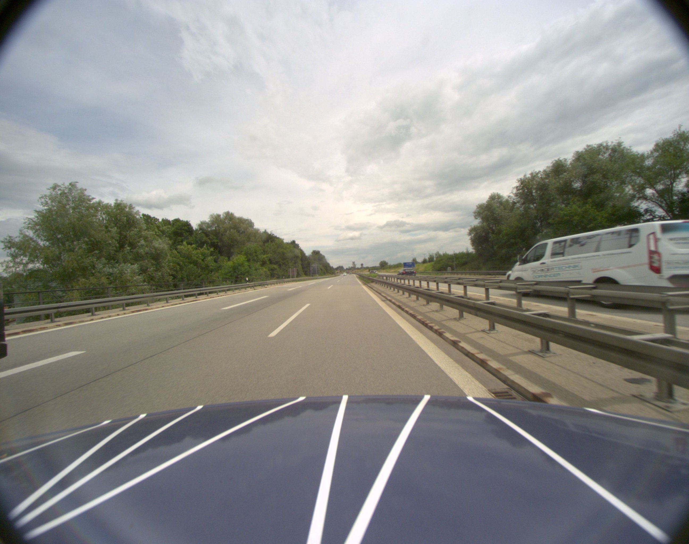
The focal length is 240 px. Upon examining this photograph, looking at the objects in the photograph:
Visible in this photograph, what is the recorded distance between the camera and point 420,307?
949 cm

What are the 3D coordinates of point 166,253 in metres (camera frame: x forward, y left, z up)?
(31.41, 23.33, 2.76)

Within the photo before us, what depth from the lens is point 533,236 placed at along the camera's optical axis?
94.3 feet

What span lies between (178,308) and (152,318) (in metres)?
2.96

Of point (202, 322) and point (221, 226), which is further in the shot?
point (221, 226)

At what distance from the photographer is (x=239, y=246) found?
6014 cm

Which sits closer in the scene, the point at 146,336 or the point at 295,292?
the point at 146,336

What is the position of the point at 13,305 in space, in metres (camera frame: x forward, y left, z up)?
(2.05, 2.82, -0.26)

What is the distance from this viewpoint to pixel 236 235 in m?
58.9

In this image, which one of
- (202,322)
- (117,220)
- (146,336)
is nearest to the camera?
(146,336)

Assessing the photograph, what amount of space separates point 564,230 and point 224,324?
105 ft

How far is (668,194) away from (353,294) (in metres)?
26.0

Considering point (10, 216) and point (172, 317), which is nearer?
point (10, 216)

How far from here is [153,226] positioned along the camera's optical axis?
1954 inches

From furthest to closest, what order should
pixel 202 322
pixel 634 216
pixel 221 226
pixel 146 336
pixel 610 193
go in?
pixel 221 226, pixel 610 193, pixel 634 216, pixel 202 322, pixel 146 336

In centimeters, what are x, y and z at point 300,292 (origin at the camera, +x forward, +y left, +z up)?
(2126, 398, -151)

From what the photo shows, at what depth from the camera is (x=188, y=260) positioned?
3349 cm

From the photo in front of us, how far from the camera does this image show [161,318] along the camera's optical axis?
32.5 ft

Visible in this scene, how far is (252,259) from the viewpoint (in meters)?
42.9

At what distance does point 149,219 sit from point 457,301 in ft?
240

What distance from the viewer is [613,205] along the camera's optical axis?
23.6m

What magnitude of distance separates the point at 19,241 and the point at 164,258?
35.8 meters

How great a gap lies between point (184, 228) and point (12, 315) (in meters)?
57.2
